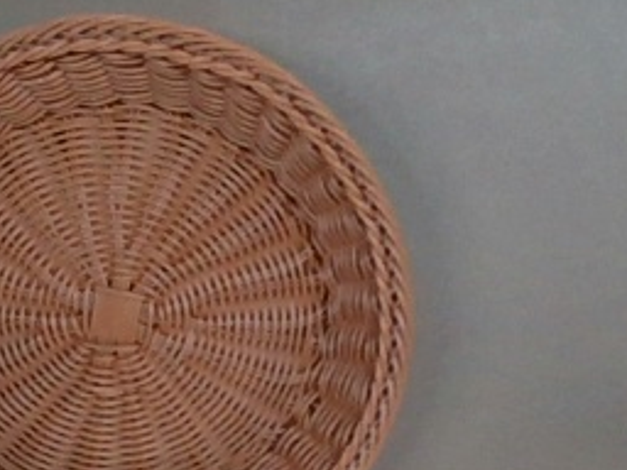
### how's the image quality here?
it's a bit soft and low-res, with fairly even, dim lighting.

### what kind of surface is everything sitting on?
a plain grey surface

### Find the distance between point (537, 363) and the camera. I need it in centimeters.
53.9 centimetres

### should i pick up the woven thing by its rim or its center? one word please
rim

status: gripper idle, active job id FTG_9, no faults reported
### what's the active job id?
the active job id is FTG_9.

